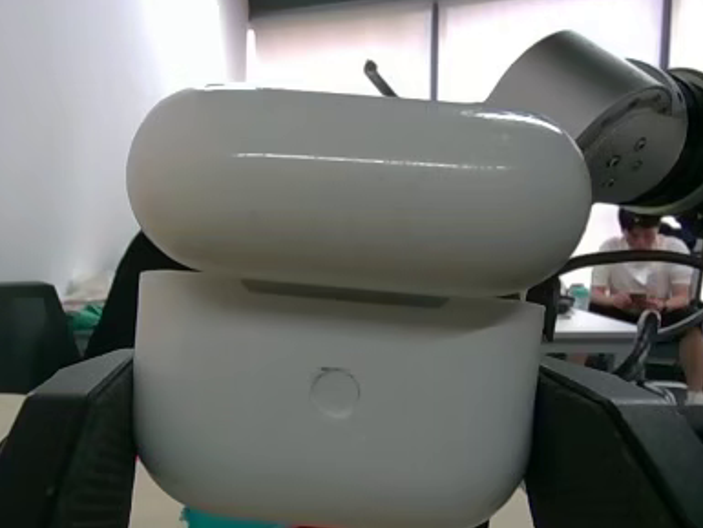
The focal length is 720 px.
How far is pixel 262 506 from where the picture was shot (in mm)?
86

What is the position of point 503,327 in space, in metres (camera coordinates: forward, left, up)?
(0.088, -0.018, -0.008)

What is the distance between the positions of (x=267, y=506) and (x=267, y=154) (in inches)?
1.67

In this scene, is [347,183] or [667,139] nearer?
[347,183]

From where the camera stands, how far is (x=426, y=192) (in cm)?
7.7

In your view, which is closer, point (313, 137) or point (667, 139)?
point (313, 137)

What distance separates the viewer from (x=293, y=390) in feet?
0.283

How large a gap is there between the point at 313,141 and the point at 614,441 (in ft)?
0.143

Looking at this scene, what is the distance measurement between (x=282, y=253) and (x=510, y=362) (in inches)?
1.21

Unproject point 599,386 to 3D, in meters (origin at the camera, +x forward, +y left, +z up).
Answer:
(0.086, -0.029, -0.014)

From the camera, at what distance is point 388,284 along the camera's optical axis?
3.23 inches

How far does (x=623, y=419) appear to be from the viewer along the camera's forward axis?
75 mm

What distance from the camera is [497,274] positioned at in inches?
3.17

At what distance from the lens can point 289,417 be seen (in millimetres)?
86

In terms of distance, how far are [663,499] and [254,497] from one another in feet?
0.148

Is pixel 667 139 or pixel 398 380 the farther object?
pixel 667 139

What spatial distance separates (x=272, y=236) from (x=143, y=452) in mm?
34

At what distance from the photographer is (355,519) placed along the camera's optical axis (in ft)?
0.281

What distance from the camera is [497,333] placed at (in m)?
0.087

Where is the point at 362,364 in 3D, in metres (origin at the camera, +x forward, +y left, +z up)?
(0.087, -0.001, -0.012)
